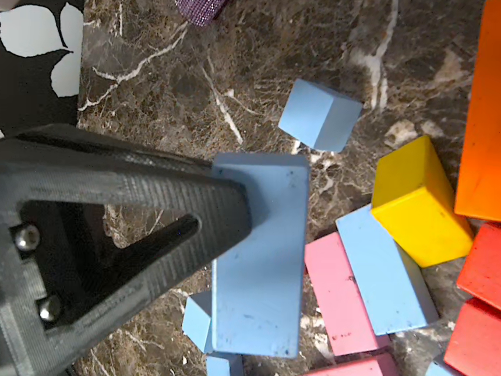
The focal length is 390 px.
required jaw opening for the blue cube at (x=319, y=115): 1.6 inches
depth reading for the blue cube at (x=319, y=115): 8.7 inches
